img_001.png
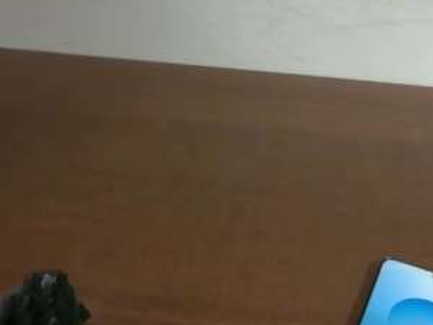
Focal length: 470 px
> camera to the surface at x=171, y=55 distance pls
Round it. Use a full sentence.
The image puts the surface at x=171, y=55 at a depth of 65 cm.
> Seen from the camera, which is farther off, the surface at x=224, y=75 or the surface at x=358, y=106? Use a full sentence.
Comparing the surface at x=224, y=75 with the surface at x=358, y=106, the object at greater depth is the surface at x=224, y=75.
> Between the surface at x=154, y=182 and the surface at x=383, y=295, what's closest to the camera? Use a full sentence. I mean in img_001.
Depth-wise, of the surface at x=154, y=182 and the surface at x=383, y=295, the nearer is the surface at x=383, y=295.
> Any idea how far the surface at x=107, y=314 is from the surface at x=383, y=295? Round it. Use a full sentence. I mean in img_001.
A straight line from the surface at x=107, y=314 to the surface at x=383, y=295 would be 17 cm long.
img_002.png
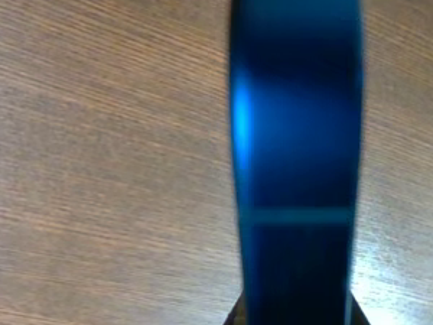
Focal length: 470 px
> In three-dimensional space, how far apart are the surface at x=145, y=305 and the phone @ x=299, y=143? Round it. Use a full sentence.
The surface at x=145, y=305 and the phone @ x=299, y=143 are 25 cm apart.
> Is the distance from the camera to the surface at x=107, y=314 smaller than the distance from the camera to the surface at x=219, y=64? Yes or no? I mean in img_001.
yes
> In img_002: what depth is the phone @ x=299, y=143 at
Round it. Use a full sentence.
The camera is separated from the phone @ x=299, y=143 by 5 cm.
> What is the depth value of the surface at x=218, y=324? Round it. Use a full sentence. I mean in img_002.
The surface at x=218, y=324 is at a depth of 29 cm.
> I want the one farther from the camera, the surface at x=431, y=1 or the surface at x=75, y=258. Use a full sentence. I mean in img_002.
Comparing the surface at x=431, y=1 with the surface at x=75, y=258, the object at greater depth is the surface at x=75, y=258.
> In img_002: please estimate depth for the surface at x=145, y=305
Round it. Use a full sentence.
Along the camera's viewing axis, the surface at x=145, y=305 is 28 cm out.
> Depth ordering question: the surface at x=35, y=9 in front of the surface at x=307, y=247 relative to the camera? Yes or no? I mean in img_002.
no
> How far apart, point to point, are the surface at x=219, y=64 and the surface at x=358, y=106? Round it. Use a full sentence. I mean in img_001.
The segment joining the surface at x=219, y=64 and the surface at x=358, y=106 has a length of 20 cm.
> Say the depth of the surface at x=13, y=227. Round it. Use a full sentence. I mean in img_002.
The depth of the surface at x=13, y=227 is 25 cm.
